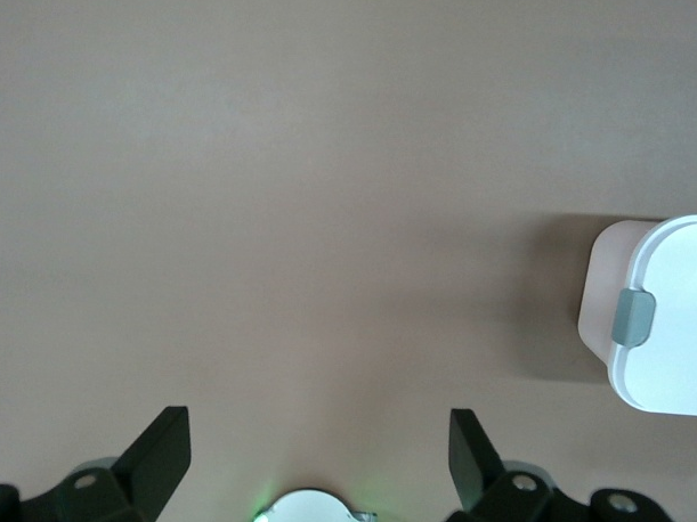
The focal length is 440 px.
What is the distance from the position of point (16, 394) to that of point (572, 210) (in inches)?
34.99

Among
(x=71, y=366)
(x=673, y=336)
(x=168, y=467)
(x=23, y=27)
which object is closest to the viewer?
(x=168, y=467)

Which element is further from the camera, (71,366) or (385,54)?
(71,366)

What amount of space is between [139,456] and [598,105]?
67.2 cm

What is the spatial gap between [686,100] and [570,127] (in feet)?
0.507

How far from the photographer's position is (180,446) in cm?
14.4

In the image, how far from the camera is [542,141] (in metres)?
0.605

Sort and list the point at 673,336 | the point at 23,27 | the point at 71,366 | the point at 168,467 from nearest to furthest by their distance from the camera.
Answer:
1. the point at 168,467
2. the point at 673,336
3. the point at 23,27
4. the point at 71,366

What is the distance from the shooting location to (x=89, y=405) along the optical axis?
27.19 inches

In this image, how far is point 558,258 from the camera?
0.639m

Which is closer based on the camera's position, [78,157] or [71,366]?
[78,157]

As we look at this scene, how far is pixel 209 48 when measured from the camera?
22.88 inches

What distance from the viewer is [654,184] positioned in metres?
0.616

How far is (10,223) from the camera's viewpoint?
0.630 m

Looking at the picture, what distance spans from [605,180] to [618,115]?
3.43 inches

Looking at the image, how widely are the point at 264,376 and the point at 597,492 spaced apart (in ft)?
2.043

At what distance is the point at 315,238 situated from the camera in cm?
63.4

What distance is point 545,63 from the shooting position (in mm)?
584

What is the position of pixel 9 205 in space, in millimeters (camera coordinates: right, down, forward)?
(-484, -79, 625)

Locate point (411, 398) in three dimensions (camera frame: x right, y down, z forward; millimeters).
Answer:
(98, 214, 687)

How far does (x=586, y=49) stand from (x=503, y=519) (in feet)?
2.152

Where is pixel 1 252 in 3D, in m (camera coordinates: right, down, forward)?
(-0.507, -0.012, 0.639)

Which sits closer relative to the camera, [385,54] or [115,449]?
[385,54]
